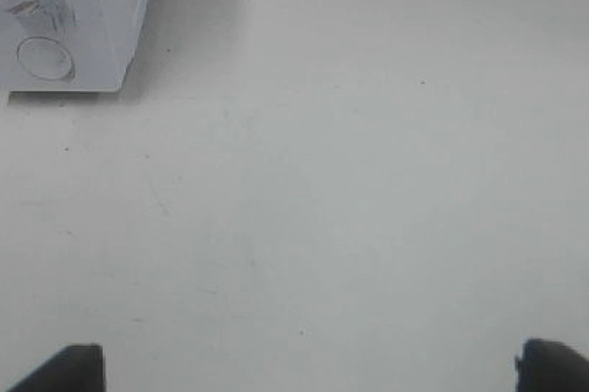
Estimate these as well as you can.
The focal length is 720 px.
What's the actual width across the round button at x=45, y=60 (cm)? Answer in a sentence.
Measured across, the round button at x=45, y=60 comes to 3.6 centimeters.
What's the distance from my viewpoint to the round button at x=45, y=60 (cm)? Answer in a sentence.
In this image, the depth of the round button at x=45, y=60 is roughly 49.2 centimeters.
